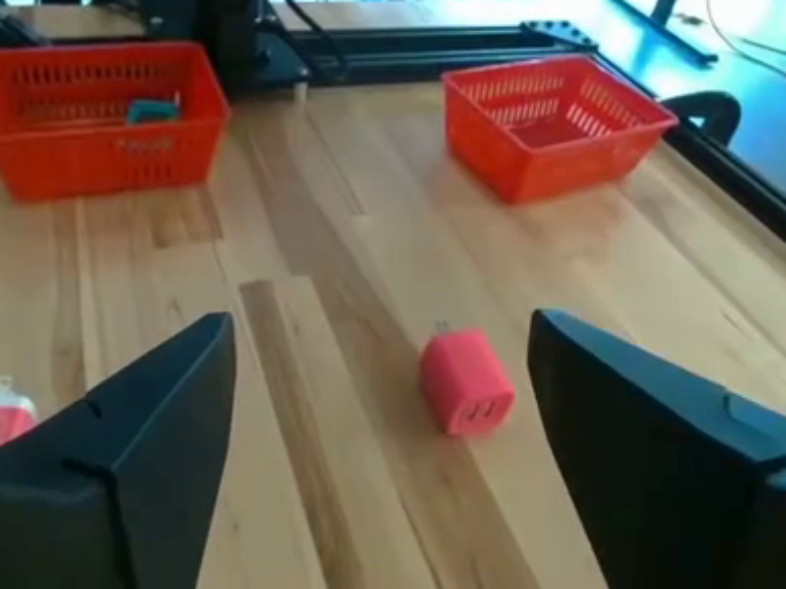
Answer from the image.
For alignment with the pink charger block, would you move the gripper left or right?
right

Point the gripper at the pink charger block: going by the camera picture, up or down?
down

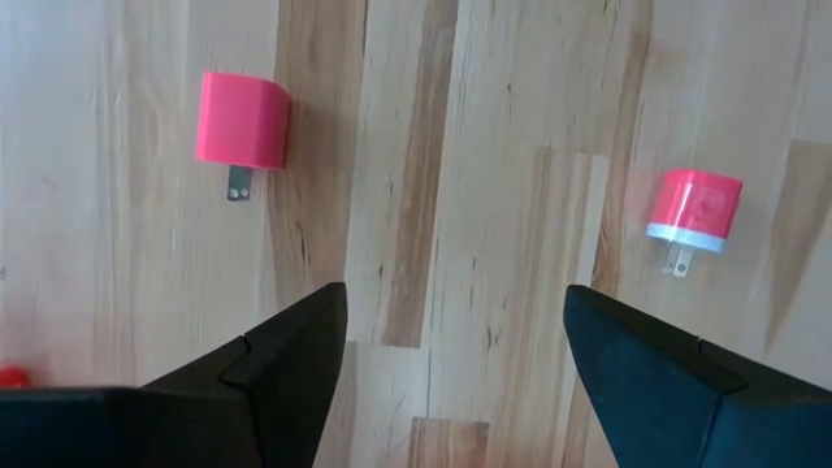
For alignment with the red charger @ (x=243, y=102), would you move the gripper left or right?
left

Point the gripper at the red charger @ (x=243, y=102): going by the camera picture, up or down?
up

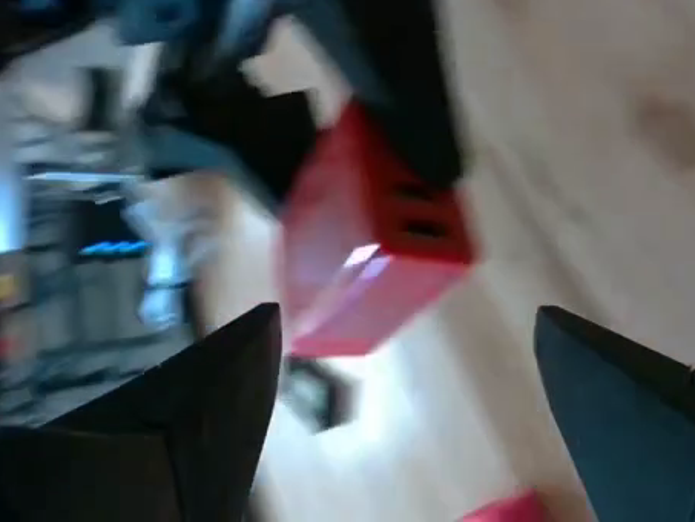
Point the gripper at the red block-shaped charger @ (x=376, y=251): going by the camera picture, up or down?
up

